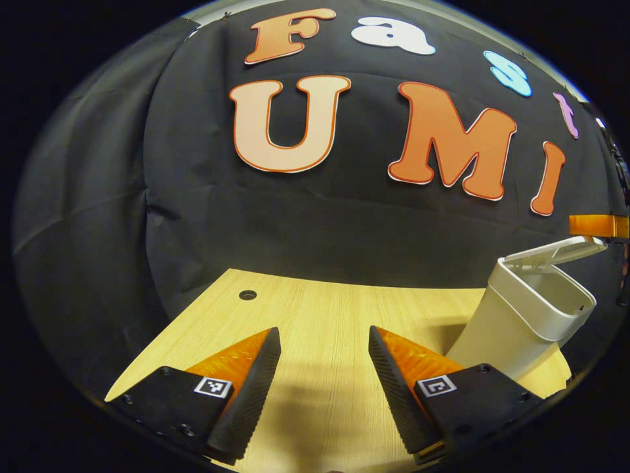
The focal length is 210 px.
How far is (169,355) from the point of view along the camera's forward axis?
293 mm

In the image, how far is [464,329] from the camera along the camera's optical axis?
0.30 metres

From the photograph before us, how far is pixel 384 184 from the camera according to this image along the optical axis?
0.46 meters

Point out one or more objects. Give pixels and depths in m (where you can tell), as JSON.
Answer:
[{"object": "white desktop bin", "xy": [523, 318]}, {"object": "wooden table", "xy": [323, 309], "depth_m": 0.518}]

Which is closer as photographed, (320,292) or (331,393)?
(331,393)

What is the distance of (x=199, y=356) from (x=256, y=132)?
23.21 inches

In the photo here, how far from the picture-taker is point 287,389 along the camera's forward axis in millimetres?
278

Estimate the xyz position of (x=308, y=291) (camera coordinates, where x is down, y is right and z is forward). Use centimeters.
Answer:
(18.0, -2.1, 58.9)

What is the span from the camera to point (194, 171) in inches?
19.20

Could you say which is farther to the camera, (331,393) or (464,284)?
(464,284)

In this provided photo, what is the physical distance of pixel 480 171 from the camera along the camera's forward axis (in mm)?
386

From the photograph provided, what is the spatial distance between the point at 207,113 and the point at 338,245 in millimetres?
561

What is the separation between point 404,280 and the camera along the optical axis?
582 mm

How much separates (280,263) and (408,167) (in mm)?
463

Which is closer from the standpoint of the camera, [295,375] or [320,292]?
[295,375]

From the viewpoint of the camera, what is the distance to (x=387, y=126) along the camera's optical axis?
39.2cm

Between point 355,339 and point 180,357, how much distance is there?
0.39m

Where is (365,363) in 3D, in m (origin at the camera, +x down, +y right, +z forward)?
(0.291, 0.099, 0.343)
